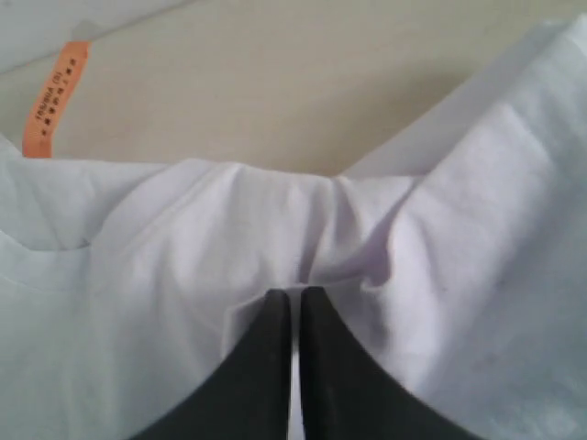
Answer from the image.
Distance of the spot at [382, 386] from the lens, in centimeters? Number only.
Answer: 7.4
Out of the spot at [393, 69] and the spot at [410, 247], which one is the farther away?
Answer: spot at [393, 69]
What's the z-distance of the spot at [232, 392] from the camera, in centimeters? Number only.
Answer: 7.0
